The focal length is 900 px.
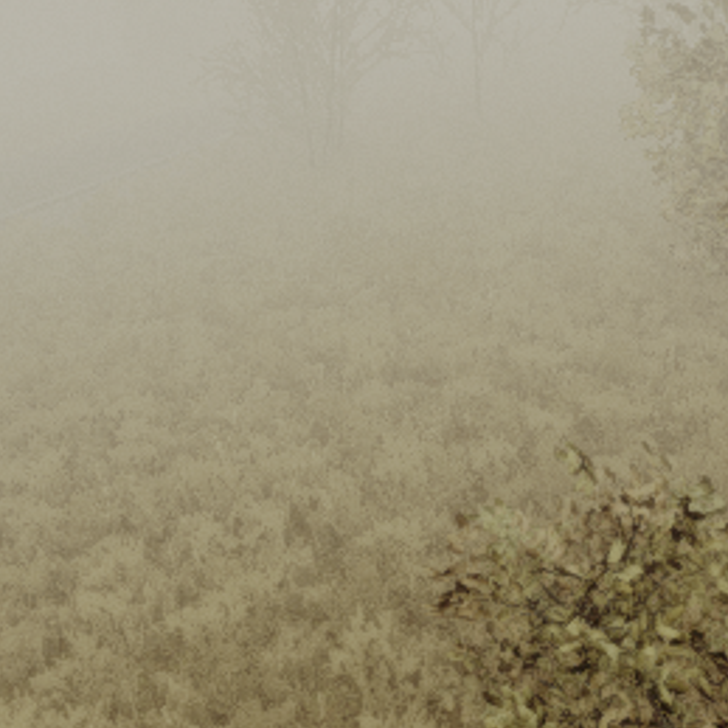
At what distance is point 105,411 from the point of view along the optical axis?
10421mm

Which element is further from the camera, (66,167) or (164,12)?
(164,12)

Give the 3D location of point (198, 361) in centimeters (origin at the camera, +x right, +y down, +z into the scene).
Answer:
(-209, -8, 1160)

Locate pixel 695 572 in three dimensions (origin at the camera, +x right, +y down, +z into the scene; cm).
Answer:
(171, 105, 463)

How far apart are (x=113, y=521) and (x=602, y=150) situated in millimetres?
15705

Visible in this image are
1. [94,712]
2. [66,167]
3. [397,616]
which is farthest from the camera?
[66,167]

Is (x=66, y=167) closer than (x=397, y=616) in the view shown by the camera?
No

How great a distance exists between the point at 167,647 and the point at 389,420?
11.4ft

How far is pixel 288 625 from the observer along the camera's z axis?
7403 mm

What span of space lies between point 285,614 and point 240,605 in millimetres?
750

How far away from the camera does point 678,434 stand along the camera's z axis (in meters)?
8.72

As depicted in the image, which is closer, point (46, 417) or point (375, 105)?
point (46, 417)

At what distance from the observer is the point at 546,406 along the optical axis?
33.0ft

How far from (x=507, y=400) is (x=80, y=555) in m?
4.26

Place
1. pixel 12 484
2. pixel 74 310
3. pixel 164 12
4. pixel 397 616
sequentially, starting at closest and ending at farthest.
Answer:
pixel 397 616 → pixel 12 484 → pixel 74 310 → pixel 164 12

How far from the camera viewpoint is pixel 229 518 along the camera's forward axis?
8.53 meters

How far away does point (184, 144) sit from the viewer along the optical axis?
1128 inches

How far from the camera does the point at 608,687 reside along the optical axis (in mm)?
4184

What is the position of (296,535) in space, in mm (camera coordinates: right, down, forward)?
(-589, 1514, 8316)

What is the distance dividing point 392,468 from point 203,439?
8.14 ft

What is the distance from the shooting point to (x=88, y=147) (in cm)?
3019
